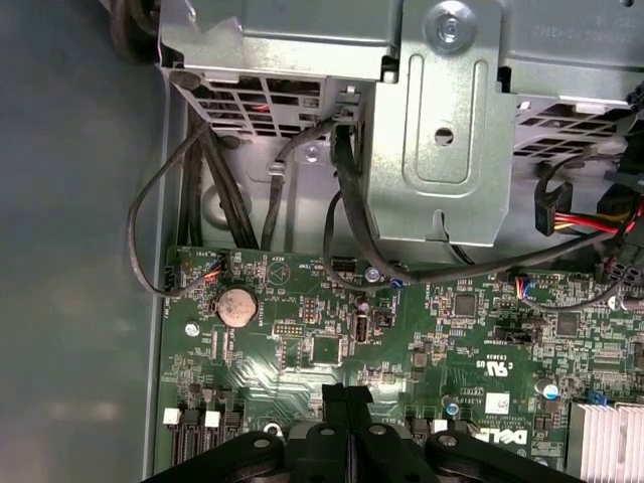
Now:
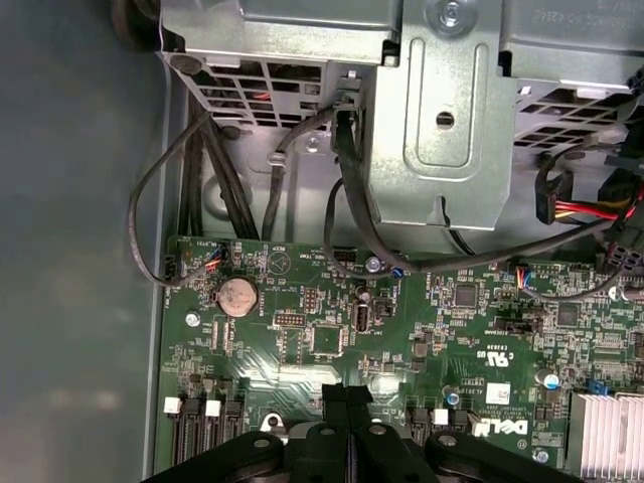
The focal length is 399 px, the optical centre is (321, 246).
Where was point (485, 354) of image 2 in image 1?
[484, 364]
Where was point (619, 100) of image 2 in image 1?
[618, 114]
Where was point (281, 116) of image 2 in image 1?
[280, 126]
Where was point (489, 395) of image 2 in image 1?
[488, 405]
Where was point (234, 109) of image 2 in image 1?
[233, 120]
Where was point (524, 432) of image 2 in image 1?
[524, 441]
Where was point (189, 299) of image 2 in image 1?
[189, 309]
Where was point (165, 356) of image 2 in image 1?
[164, 366]
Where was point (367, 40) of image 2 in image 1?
[366, 56]
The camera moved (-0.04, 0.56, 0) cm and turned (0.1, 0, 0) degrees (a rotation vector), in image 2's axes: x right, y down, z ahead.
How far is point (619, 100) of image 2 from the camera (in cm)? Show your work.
In image 1: (618, 114)
Lens distortion: small
Corrected for the turn = (618, 114) rotated by (-0.1, 0, 0) degrees = (618, 115)
Parallax in y = 115 - 100 = 15 px
Pixels from centre = 115 - 246 = -131 px
Depth = (focal length × move down - pixels from centre × move ahead) / parallax = (399 × 0.56 - (-131) × 0) / 15 = (223.44 - 0) / 15 = 223.44 / 15 = 14.9 cm
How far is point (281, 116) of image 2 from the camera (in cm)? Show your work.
In image 1: (280, 126)
Lens distortion: small
Corrected for the turn = (280, 126) rotated by (-0.1, 0, 0) degrees = (280, 127)
Parallax in y = 127 - 116 = 11 px
Pixels from centre = 127 - 246 = -119 px
Depth = (focal length × move down - pixels from centre × move ahead) / parallax = (399 × 0.56 - (-119) × 0) / 11 = (223.44 - 0) / 11 = 223.44 / 11 = 20.3 cm
